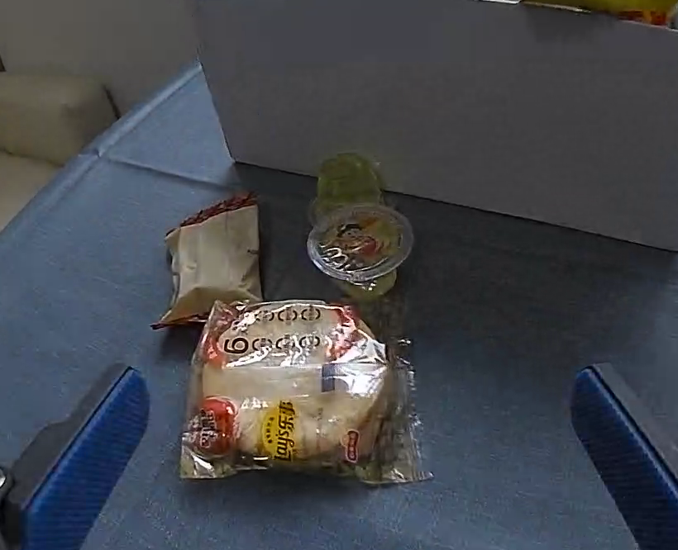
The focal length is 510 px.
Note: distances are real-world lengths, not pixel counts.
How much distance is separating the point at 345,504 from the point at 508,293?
123 millimetres

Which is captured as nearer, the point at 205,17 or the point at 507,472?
the point at 507,472

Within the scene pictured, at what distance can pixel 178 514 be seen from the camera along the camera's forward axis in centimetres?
18.5

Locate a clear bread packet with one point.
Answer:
(294,391)

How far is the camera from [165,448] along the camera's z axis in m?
0.206

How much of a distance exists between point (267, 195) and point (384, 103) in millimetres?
98

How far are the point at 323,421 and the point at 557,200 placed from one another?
16.0 centimetres

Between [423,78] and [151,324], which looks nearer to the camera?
[423,78]

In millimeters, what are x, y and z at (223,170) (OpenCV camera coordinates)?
(-77, -69, 329)

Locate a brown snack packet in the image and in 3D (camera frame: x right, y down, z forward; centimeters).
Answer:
(216,259), at (-6.2, -0.7, 25.1)

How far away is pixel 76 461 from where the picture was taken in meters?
0.079

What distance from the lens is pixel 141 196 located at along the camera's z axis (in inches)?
12.77

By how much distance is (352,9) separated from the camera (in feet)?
0.687

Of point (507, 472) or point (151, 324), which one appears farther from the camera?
point (151, 324)

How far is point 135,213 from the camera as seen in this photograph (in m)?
0.314

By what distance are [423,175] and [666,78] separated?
0.139 meters

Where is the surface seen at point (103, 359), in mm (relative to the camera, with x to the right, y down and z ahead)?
(-121, 46, 241)

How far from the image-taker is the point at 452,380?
8.25 inches

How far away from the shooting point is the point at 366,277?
8.49 inches

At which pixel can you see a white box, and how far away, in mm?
[464,98], 221 mm
